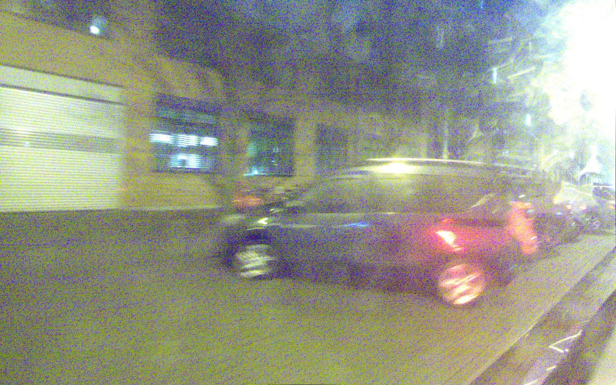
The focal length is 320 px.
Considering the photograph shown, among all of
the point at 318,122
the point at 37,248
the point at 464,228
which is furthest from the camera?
the point at 318,122

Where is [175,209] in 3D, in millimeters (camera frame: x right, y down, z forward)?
(-4231, 666, 10539)

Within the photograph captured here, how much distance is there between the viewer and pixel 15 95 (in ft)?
27.6

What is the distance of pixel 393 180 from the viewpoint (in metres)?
4.33

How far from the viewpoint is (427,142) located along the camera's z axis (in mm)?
23940

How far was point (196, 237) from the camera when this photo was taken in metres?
6.84

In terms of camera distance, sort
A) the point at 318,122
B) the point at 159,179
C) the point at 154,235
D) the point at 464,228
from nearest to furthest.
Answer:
the point at 464,228, the point at 154,235, the point at 159,179, the point at 318,122

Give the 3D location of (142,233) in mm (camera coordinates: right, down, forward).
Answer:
(-3515, 942, 6949)

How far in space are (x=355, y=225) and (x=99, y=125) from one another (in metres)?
9.04

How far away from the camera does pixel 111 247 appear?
567 cm

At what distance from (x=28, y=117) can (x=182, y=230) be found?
5.48 m

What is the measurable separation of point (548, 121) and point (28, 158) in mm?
52934

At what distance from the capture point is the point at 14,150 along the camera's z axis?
27.8ft

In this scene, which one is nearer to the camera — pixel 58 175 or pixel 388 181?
pixel 388 181

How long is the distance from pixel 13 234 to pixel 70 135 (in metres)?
3.94

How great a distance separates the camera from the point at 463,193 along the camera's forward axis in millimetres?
4058

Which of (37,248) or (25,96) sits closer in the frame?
(37,248)

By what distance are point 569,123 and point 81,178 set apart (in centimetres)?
6035

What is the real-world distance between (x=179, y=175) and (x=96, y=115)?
116 inches

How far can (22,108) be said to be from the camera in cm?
853

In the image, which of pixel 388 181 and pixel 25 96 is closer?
pixel 388 181

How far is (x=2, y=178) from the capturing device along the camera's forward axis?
328 inches

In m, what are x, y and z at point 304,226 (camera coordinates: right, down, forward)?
(0.02, 0.52, 4.46)
